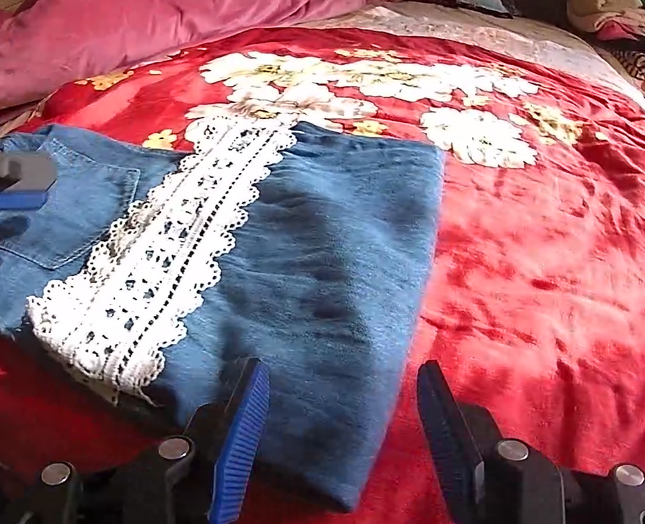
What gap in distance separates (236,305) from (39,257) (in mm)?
137

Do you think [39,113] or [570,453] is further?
[39,113]

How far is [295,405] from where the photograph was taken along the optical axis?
14.3 centimetres

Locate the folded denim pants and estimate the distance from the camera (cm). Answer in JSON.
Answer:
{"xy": [280, 256], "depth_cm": 19.4}

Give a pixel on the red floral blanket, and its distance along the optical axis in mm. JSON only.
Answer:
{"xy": [580, 297], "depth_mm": 193}

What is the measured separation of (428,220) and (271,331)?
0.334 feet

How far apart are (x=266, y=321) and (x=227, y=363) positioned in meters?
0.03

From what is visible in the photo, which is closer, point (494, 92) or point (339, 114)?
point (339, 114)

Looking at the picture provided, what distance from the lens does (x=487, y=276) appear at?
0.21 meters

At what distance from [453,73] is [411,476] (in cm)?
50.4

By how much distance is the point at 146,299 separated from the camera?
17.6cm

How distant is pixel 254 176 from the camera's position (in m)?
0.24

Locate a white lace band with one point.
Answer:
(165, 256)

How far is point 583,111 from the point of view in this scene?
16.87 inches

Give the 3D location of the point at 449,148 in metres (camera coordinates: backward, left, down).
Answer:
(-0.319, -0.104, -0.095)

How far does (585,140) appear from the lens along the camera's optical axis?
0.34 metres

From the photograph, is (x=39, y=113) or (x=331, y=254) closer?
(x=331, y=254)

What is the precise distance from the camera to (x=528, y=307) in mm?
189

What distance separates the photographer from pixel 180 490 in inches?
2.71

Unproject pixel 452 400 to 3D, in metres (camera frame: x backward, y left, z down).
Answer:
(-0.093, -0.032, 0.034)
